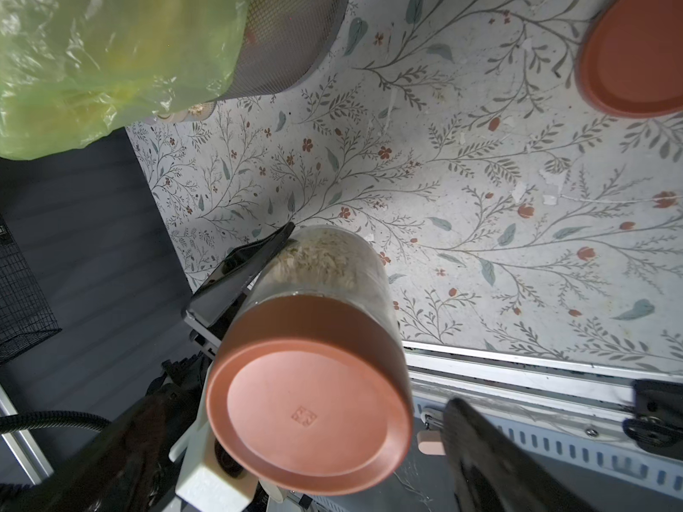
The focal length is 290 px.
sideways alignment to the yellow-green bag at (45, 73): Left 114 millimetres.
the yellow-green bag depth along approach from the gripper tips: 80 millimetres.
the terracotta lid at (310, 390) distance (gripper tips): 10 millimetres.
Up/down (gripper camera) from the gripper axis to the yellow-green bag: Up.
